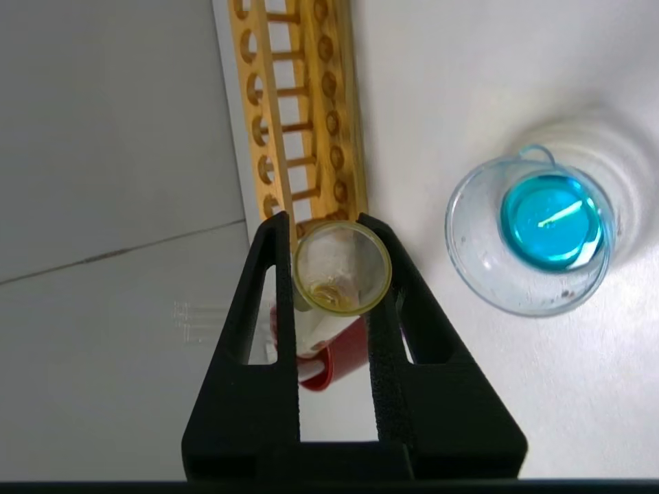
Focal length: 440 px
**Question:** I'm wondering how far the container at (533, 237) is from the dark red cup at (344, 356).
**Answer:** Approximately 15 cm.

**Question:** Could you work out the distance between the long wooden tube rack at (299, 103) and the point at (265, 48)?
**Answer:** Approximately 10 cm.

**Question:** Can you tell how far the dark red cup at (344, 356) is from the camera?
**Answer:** Approximately 34 cm.

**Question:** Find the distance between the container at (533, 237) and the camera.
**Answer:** Approximately 28 cm.

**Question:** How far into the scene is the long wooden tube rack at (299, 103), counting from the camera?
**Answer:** Approximately 39 cm.

